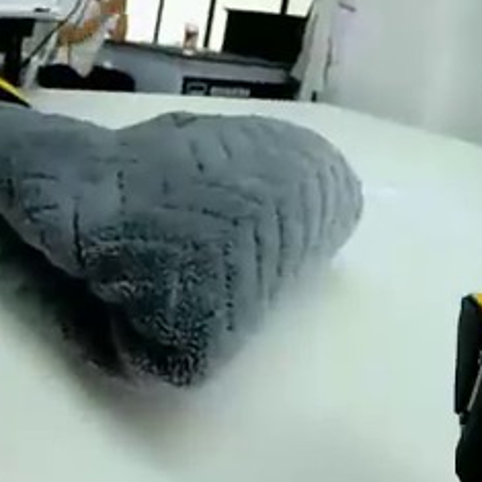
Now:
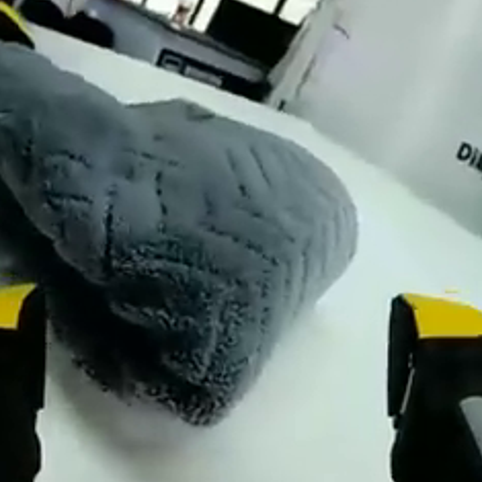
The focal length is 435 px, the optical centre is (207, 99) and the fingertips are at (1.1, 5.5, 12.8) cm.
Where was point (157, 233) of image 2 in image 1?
[115, 219]
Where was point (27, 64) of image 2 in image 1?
[7, 116]
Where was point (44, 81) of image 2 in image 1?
[19, 124]
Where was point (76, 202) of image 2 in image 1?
[49, 210]
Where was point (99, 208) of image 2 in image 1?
[67, 210]
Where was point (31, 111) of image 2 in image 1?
[9, 151]
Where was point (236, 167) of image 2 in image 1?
[197, 149]
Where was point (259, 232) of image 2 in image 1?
[218, 200]
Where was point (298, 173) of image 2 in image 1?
[269, 142]
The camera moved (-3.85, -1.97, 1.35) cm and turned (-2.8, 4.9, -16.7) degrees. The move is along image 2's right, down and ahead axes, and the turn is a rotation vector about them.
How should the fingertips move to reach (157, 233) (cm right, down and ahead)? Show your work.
Same point in image 1: (115, 219)
Lens distortion: small
With the camera's turn undone = (115, 219) rotated by (2.8, -4.9, 16.7) degrees = (49, 162)
Parallax in x = 49 − 157 = -108 px
Pixels from centre = 49 − 207 = -158 px
Depth = (focal length × move right − pixels from centre × move ahead) / parallax = (435 × (-3.85) − (-158) × 1.35) / (-108) = (-1674.75 − (-213.3)) / (-108) = -1461.45 / (-108) = 13.5 cm
Right of the camera = (x − centre x) × depth / focal length = (157 − 207) × 13.5 / 435 = -1.6 cm
Down from the camera = (y − centre y) × depth / focal length = (233 − 99) × 13.5 / 435 = 4.2 cm
Offset = (right, down, depth) − fingertips = (-1.6, 4.2, 13.5) − (1.1, 5.5, 12.8) = (-2.7, -1.3, 0.7) cm
Between the fingers? maybe
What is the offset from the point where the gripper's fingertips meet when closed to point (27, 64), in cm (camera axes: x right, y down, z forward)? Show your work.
Same point in image 1: (7, 116)
Lens distortion: too large to triangulate
Depth by eye ≈ 18.6 cm
Right of the camera ≈ -8.2 cm
Down from the camera ≈ -1.6 cm
Offset = (right, down, depth) − fingertips = (-8.2, -1.6, 18.6) − (1.1, 5.5, 12.8) = (-9.3, -7.1, 5.8) cm
Between the fingers? no
